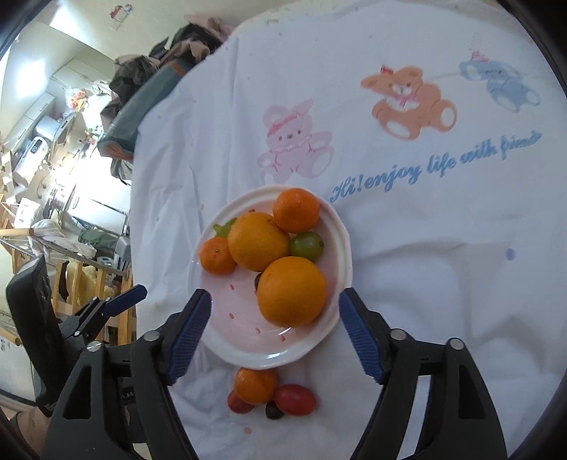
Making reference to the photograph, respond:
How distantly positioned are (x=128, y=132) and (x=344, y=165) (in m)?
0.483

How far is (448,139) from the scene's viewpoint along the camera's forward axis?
5.87 inches

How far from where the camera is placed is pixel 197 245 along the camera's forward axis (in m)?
0.275

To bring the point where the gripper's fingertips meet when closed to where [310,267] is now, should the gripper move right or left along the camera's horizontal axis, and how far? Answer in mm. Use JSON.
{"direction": "right", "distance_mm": 27}

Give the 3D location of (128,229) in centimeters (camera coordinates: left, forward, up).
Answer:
(164.7, 205.4, 6.4)

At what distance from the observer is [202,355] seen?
0.757ft

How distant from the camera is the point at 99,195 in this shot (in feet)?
6.002

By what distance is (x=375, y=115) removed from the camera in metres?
0.205

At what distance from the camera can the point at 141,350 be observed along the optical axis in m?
0.063

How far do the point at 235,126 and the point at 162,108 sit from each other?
28.4cm

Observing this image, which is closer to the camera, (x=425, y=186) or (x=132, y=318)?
(x=425, y=186)

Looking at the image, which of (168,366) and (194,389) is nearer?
(168,366)

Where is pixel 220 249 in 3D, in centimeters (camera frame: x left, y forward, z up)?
(6.3, 24.4, -1.7)

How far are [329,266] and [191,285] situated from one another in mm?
169

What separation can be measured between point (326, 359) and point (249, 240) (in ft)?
0.425

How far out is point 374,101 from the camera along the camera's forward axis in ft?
0.691

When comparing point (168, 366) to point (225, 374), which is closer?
point (168, 366)

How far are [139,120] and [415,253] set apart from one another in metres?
0.615

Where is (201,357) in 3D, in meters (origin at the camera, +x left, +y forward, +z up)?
(0.091, 0.230, -0.152)

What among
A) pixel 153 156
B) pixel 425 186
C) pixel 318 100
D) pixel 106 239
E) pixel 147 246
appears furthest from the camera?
pixel 106 239

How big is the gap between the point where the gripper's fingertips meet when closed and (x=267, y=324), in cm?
10.1

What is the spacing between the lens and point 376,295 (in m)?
0.161

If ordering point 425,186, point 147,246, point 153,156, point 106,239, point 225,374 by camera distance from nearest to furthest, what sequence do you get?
point 425,186
point 225,374
point 147,246
point 153,156
point 106,239

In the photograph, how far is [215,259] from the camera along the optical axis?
0.793 feet

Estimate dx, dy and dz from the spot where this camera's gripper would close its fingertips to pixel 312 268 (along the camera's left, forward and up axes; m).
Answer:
(-0.028, 0.038, 0.011)

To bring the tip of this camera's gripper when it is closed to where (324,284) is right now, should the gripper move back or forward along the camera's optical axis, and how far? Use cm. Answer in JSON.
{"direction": "forward", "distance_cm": 3.8}

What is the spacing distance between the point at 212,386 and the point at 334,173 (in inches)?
11.20
